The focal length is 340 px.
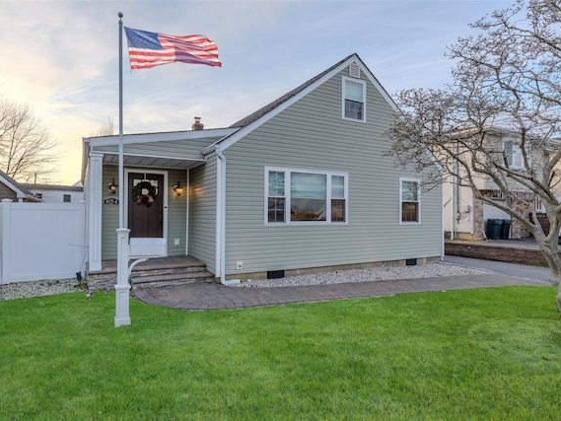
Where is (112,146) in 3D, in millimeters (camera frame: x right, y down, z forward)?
(-3670, -1404, 7539)

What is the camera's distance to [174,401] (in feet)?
9.39

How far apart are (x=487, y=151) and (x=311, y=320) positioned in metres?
3.34

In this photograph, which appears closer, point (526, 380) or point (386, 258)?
point (526, 380)

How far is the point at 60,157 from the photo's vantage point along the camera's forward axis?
2503 cm

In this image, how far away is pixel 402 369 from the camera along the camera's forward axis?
11.4ft

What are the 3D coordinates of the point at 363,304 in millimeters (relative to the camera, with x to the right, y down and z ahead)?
(1448, 1637, 6022)

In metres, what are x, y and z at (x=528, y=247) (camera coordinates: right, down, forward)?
(8.81, 1.33, 12.20)

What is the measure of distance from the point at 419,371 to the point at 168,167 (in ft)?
25.8

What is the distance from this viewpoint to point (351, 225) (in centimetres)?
973

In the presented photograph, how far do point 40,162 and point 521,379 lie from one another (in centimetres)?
2928

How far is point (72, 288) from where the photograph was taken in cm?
748

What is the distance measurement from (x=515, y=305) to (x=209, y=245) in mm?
6305

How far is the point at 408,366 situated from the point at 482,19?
4.29 m

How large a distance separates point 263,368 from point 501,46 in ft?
15.6

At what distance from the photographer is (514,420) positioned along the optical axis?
8.57ft

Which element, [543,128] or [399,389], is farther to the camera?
[543,128]

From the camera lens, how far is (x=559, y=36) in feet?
12.9

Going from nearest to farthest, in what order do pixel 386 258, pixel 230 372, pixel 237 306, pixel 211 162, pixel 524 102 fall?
pixel 230 372, pixel 524 102, pixel 237 306, pixel 211 162, pixel 386 258

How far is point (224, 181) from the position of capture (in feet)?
25.9

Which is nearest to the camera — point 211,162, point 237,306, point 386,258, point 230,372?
point 230,372

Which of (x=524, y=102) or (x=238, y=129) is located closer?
(x=524, y=102)

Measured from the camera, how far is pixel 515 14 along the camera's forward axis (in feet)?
13.6
